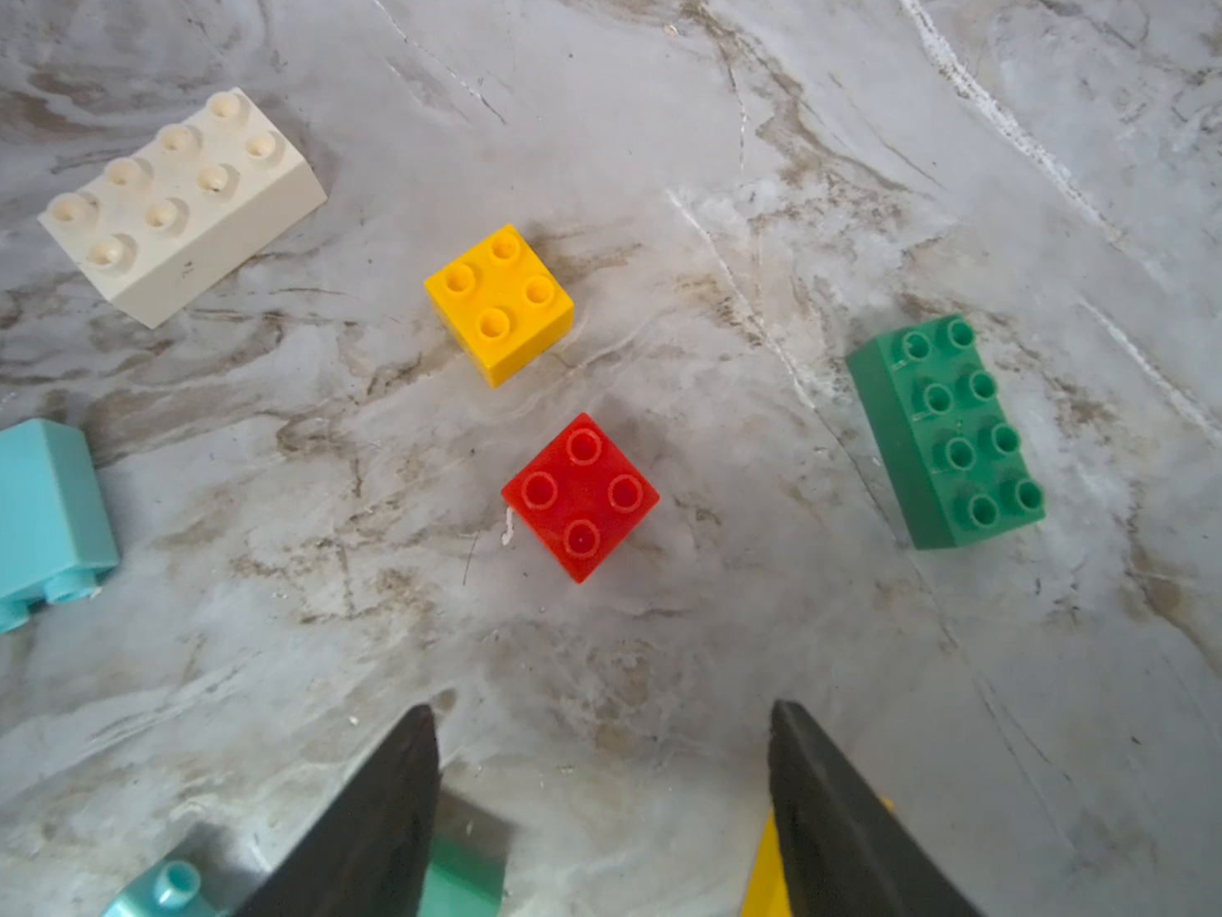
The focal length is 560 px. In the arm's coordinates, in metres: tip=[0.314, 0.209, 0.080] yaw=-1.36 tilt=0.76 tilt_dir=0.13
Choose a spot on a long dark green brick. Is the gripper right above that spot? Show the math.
Long dark green brick: at (946, 432)
Where the gripper would land: (590, 681)
Error right in the picture ≈ 0.105 m
Error up in the picture ≈ 0.067 m
Picture right, in the arm's axes = (cos(yaw), sin(yaw)) = (cos(-1.36), sin(-1.36)) = (0.209, -0.978)
Picture up, in the arm's axes = (-sin(yaw), cos(yaw)) = (0.978, 0.209)
Move = error right × picture right + error up × picture up = 0.105 × (0.209, -0.978) + 0.067 × (0.978, 0.209) = (0.087, -0.089) m
Goal = tip + move = (0.314, 0.209) + (0.087, -0.089) = (0.401, 0.120) m
Distance to move = √(0.087² + (-0.089)²) = 0.124 m
Lined up (within 0.02 m)? 0.124 ≥ 0.02, so no
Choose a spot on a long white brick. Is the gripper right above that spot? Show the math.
Long white brick: at (181, 204)
Where the gripper would land: (590, 681)
Error right in the picture ≈ -0.119 m
Error up in the picture ≈ 0.118 m
Picture right, in the arm's axes = (cos(yaw), sin(yaw)) = (cos(-1.36), sin(-1.36)) = (0.209, -0.978)
Picture up, in the arm's axes = (-sin(yaw), cos(yaw)) = (0.978, 0.209)
Move = error right × picture right + error up × picture up = -0.119 × (0.209, -0.978) + 0.118 × (0.978, 0.209) = (0.091, 0.141) m
Goal = tip + move = (0.314, 0.209) + (0.091, 0.141) = (0.405, 0.350) m
Distance to move = √(0.091² + 0.141²) = 0.168 m
Lined up (within 0.02 m)? 0.168 ≥ 0.02, so no
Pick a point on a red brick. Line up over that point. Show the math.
Red brick: at (582, 496)
Where the gripper would land: (590, 681)
Error right in the picture ≈ -0.004 m
Error up in the picture ≈ 0.046 m
Picture right, in the arm's axes = (cos(yaw), sin(yaw)) = (cos(-1.36), sin(-1.36)) = (0.209, -0.978)
Picture up, in the arm's axes = (-sin(yaw), cos(yaw)) = (0.978, 0.209)
Move = error right × picture right + error up × picture up = -0.004 × (0.209, -0.978) + 0.046 × (0.978, 0.209) = (0.044, 0.014) m
Goal = tip + move = (0.314, 0.209) + (0.044, 0.014) = (0.358, 0.223) m
Distance to move = √(0.044² + 0.014²) = 0.046 m
Lined up before moving (within 0.02 m)? 0.046 ≥ 0.02, so no
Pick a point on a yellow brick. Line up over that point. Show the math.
Yellow brick: at (500, 301)
Where the gripper would land: (590, 681)
Error right in the picture ≈ -0.030 m
Error up in the picture ≈ 0.097 m
Picture right, in the arm's axes = (cos(yaw), sin(yaw)) = (cos(-1.36), sin(-1.36)) = (0.209, -0.978)
Picture up, in the arm's axes = (-sin(yaw), cos(yaw)) = (0.978, 0.209)
Move = error right × picture right + error up × picture up = -0.030 × (0.209, -0.978) + 0.097 × (0.978, 0.209) = (0.089, 0.050) m
Goal = tip + move = (0.314, 0.209) + (0.089, 0.050) = (0.403, 0.259) m
Distance to move = √(0.089² + 0.050²) = 0.102 m
Lined up before moving (within 0.02 m)? 0.102 ≥ 0.02, so no
